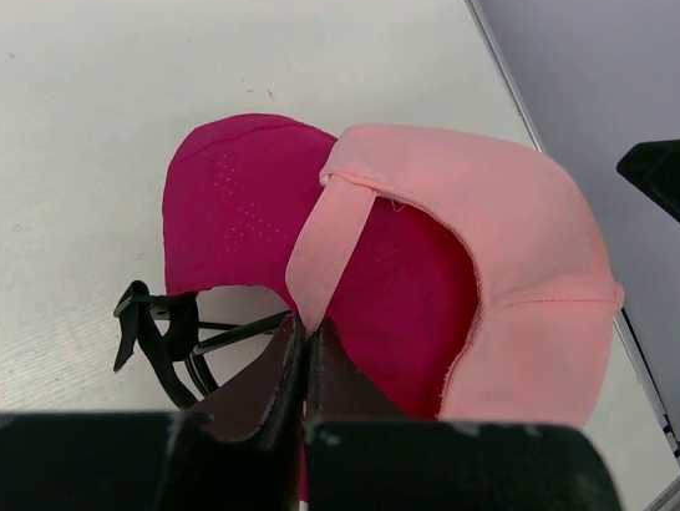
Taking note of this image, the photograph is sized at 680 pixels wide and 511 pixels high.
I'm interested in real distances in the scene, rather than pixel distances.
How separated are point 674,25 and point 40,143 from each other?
1.770 feet

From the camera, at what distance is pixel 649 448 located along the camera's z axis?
52.2cm

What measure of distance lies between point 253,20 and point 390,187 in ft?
1.18

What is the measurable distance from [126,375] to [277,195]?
0.782ft

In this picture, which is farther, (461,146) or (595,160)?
(595,160)

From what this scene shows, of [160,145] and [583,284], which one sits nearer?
[583,284]

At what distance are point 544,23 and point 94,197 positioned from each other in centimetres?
48.8

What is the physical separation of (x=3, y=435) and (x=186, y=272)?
16.1 cm

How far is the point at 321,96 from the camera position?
0.45 m

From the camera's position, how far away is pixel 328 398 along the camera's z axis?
83 millimetres

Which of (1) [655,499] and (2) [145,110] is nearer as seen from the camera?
(2) [145,110]

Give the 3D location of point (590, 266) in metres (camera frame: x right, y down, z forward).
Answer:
(0.098, 0.004, 0.191)

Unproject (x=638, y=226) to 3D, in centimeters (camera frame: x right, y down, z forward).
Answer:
(32.9, -3.2, 54.1)

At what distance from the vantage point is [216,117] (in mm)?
410

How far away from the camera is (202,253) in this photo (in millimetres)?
187

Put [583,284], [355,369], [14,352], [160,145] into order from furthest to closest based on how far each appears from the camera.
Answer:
[160,145] > [14,352] > [583,284] > [355,369]

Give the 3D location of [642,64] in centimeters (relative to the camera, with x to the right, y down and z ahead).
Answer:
(28.9, -18.3, 47.4)

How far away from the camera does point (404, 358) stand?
0.16 meters

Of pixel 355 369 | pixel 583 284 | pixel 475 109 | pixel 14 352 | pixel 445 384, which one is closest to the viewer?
pixel 355 369

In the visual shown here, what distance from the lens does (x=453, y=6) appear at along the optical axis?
0.53m

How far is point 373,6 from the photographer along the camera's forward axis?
0.49m

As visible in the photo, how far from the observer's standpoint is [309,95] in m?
0.45

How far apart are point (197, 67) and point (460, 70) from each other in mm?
269
